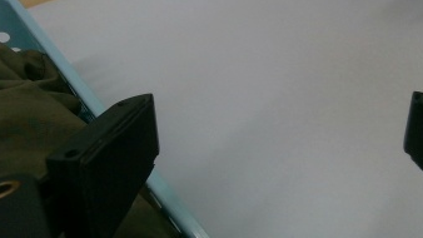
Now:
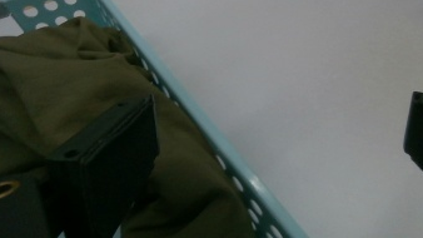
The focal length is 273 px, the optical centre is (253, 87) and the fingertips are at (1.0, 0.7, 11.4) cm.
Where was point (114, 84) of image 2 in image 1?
[12, 119]
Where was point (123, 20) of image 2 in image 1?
[46, 42]
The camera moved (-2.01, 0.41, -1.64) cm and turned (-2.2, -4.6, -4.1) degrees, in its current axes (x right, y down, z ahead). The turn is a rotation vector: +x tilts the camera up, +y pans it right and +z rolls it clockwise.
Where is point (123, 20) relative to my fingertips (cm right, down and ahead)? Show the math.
In image 1: (46, 42)
Lens distortion: small
With the camera's turn undone = (46, 42) rotated by (2.2, 4.6, 4.1) degrees = (81, 21)
Disparity in x = 81 − 123 = -42 px
Pixels from centre = 81 − 253 = -172 px
Depth = (focal length × move right − pixels from centre × move ahead) ÷ disparity = (273 × (-2.01) − (-172) × (-1.64)) ÷ (-42) = (-548.73 − 282.08) ÷ (-42) = -830.81 ÷ (-42) = 19.8 cm
Right of the camera = (x − centre x) × depth ÷ focal length = (123 − 253) × 19.8 ÷ 273 = -9.4 cm
Down from the camera = (y − centre y) × depth ÷ focal length = (20 − 87) × 19.8 ÷ 273 = -4.9 cm
From the fingertips = (right, down, depth) − fingertips = (-9.4, -4.9, 19.8) − (1.0, 0.7, 11.4) = (-10.4, -5.6, 8.4) cm
Between the fingers? no
